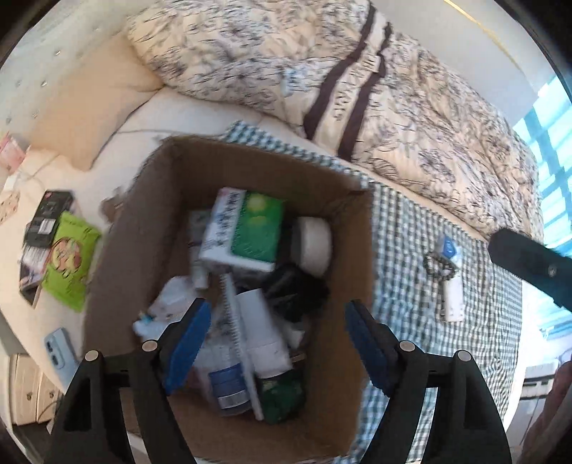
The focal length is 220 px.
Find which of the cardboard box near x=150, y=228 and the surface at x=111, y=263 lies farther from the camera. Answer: cardboard box near x=150, y=228
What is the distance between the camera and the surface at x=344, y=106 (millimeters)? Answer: 379
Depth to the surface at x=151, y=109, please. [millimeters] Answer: 396
